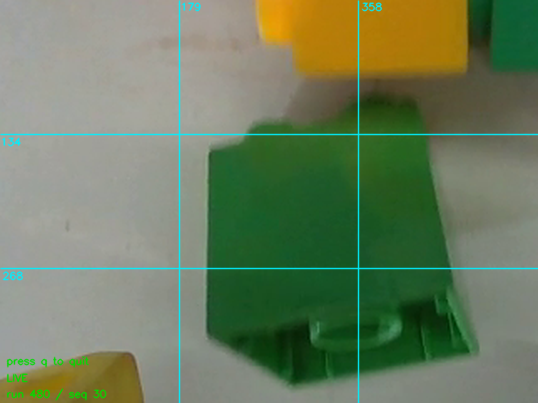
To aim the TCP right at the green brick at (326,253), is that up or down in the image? Up.
